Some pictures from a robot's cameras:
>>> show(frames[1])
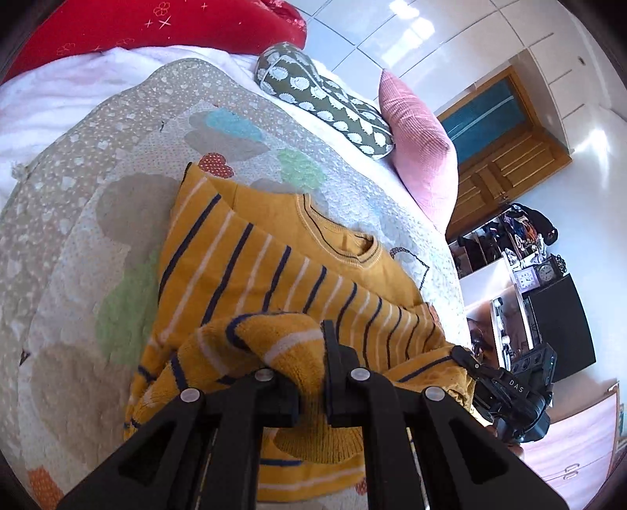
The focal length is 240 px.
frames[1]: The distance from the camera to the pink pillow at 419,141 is 45.2 centimetres.
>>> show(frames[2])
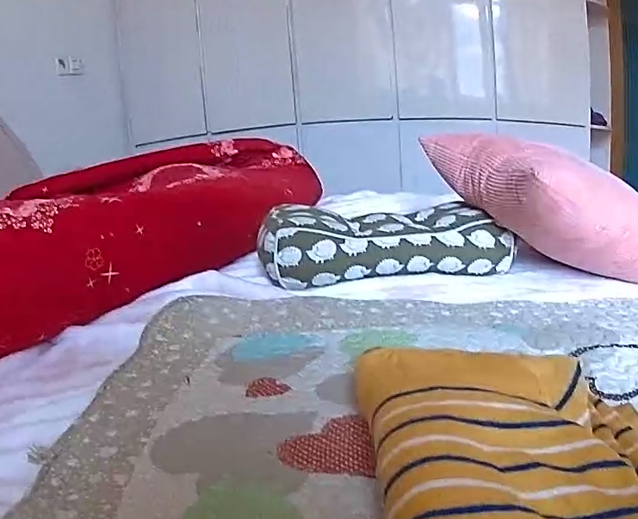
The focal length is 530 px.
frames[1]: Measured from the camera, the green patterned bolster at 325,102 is 45.5 centimetres away.
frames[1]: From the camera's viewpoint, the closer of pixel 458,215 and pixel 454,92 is pixel 454,92.
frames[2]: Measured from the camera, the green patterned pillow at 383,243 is 82.2 centimetres away.
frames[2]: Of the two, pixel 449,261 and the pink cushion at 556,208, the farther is pixel 449,261.
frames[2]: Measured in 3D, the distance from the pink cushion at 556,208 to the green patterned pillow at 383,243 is 27.3 centimetres.
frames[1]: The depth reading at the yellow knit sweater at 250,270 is 20.5 centimetres.
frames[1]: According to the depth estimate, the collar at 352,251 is 33.0 centimetres from the camera.
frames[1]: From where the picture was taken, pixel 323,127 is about 49.6 centimetres away.
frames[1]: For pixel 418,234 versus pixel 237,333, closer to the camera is pixel 237,333.
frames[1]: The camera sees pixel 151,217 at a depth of 17.9 centimetres.
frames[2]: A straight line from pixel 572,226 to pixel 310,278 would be 39.6 centimetres long.
